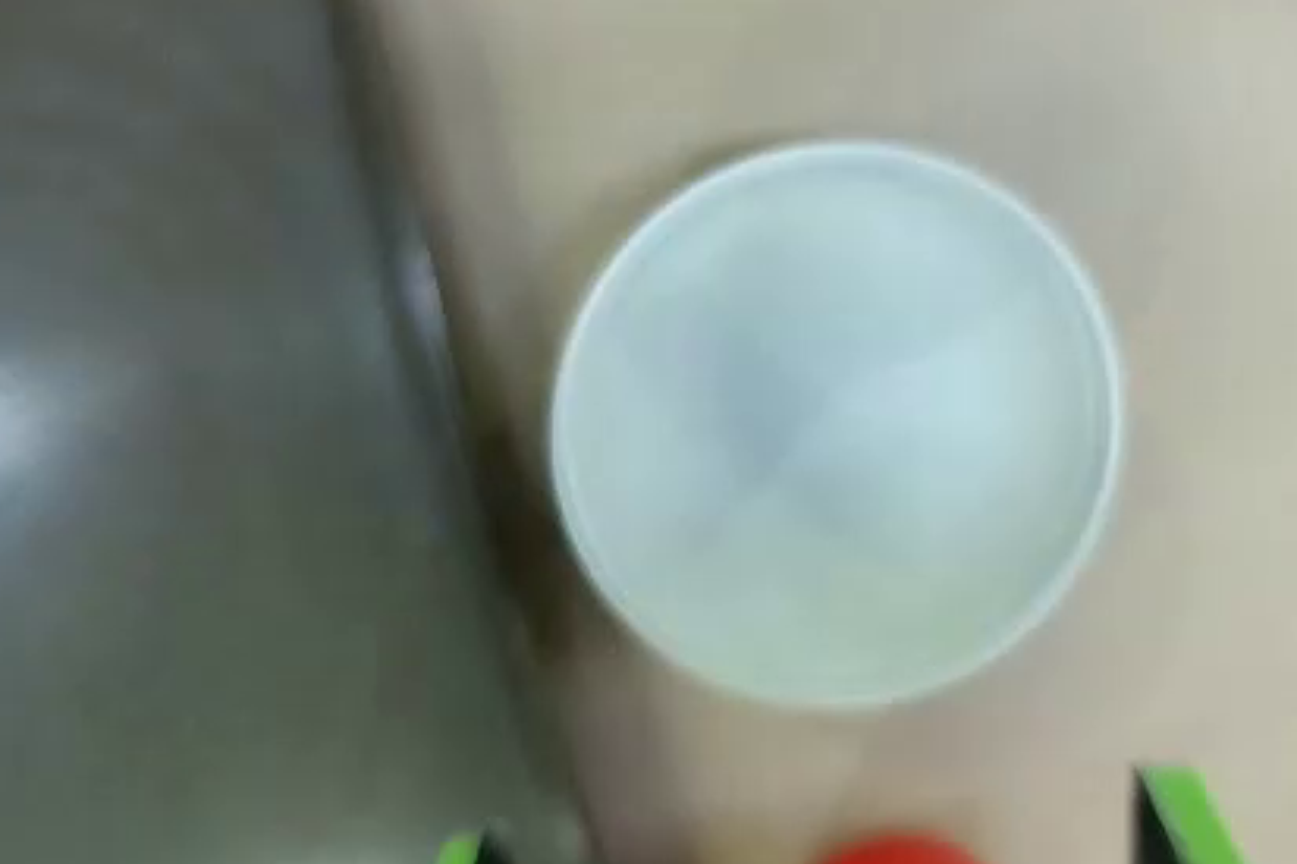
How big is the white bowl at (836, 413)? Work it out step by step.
Physical size ≈ 12.4 cm
Edges: (836, 142), (836, 708)
Size in pixels = 708 - 142 = 566 px
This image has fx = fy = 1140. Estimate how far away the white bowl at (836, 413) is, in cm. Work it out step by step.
Distance = focal length * physical size / size in pixels = 1140 * 12.4 / 566 = 25.0 cm
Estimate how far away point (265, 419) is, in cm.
25.6
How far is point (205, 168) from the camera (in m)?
0.244
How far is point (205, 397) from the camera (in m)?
0.254
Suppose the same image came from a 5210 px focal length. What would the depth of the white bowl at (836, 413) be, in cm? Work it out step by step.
Distance = focal length * physical size / size in pixels = 5210 * 12.4 / 566 = 114.1 cm
